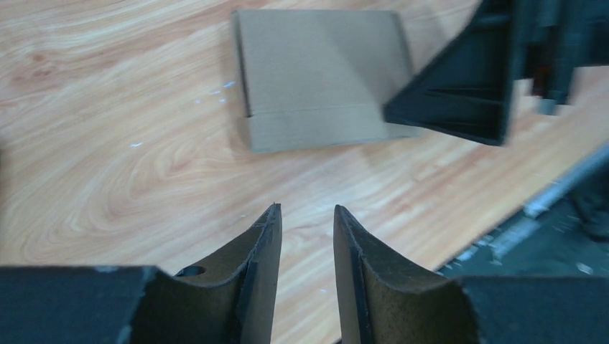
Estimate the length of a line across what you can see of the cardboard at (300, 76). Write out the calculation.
Physical size: about 12.6 cm
Opposite edges: (241, 83), (410, 64)
Apparent size = sqrt((410 - 241)^2 + (83 - 64)^2) = 170 px
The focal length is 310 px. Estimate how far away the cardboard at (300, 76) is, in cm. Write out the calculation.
Depth = focal length * physical size / apparent size = 310 * 12.6 / 170 = 23.0 cm
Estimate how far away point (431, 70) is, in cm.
17.8
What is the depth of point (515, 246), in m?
0.277
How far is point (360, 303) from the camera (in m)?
0.072
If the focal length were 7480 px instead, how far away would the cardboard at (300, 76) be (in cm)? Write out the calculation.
Depth = focal length * physical size / apparent size = 7480 * 12.6 / 170 = 554.4 cm
